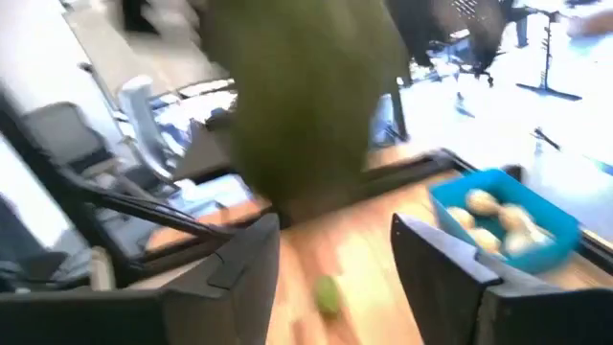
Up or down, going by the wrist camera, to point the end effector at the blue basket at [566, 230]?
[A] down
[B] up

A

Could you tell me how far to the left or right the blue basket at [566, 230] is from the fingers?
[A] right by 32 cm
[B] left by 32 cm

A

How far in front of the tool tip does the blue basket at [566, 230] sit along the gripper's axis, ignoring sideways offset?
[A] 25 cm
[B] 42 cm
[C] 70 cm

A

